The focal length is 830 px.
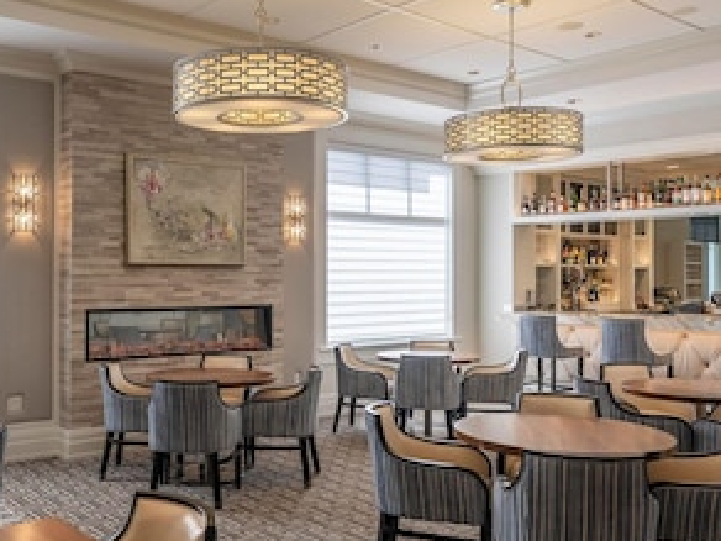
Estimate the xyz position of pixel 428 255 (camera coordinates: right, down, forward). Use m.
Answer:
(0.75, -0.18, 9.90)

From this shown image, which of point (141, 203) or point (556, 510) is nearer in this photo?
point (556, 510)

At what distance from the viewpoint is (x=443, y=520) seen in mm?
3744

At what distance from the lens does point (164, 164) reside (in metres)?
6.92

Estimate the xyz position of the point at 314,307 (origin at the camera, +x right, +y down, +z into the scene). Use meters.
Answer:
(-0.49, 0.38, 8.47)

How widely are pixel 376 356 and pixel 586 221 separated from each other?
3.14 metres

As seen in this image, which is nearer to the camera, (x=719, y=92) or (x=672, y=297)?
(x=719, y=92)

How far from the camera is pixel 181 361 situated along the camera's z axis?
7074mm

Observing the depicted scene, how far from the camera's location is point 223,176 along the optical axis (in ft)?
24.3

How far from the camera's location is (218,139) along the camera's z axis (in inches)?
292

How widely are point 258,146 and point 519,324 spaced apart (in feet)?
10.8

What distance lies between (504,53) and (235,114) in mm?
3388

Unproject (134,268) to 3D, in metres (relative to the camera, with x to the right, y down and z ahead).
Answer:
(-1.91, -0.02, 6.80)

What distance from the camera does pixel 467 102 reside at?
863 cm

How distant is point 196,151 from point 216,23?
1288mm

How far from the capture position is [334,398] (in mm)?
8582

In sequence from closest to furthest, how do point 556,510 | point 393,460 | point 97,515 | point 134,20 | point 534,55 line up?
point 556,510
point 393,460
point 97,515
point 134,20
point 534,55

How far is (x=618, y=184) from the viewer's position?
9287 mm

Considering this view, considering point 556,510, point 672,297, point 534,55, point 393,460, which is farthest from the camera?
point 672,297

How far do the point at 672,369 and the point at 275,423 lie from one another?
4.19 meters

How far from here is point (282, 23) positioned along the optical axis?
6.29 m

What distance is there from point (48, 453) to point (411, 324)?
4504 millimetres

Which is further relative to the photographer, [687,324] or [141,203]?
[687,324]
